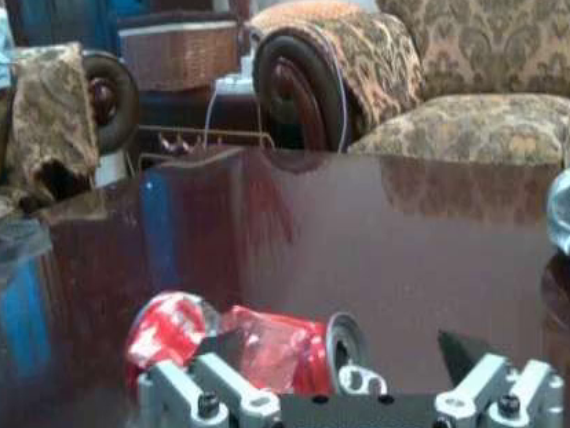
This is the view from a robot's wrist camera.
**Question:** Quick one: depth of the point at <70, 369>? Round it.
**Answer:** ~33 centimeters

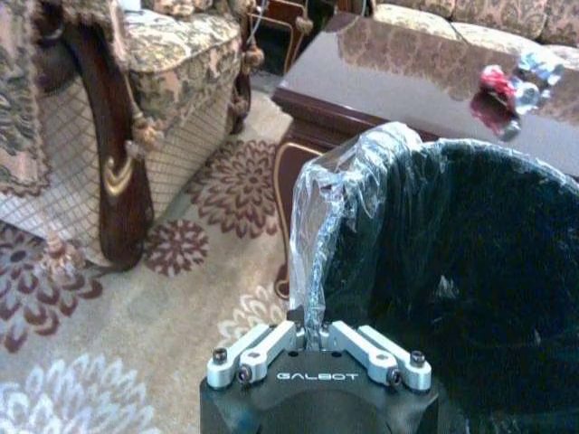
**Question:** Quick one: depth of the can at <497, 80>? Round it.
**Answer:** ~72 centimeters

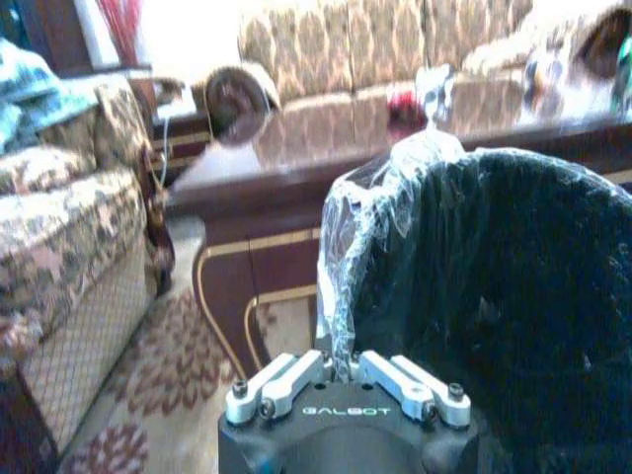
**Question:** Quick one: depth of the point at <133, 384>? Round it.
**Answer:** ~100 centimeters

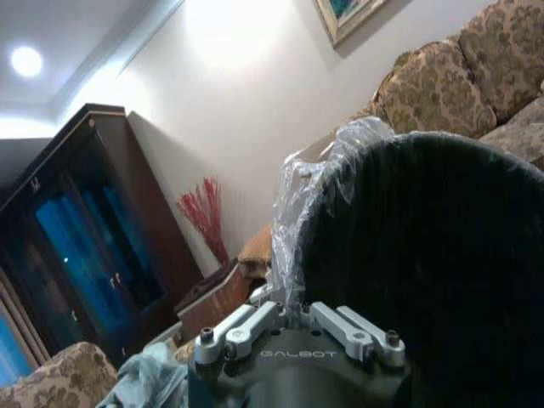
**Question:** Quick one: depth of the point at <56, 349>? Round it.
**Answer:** ~261 centimeters

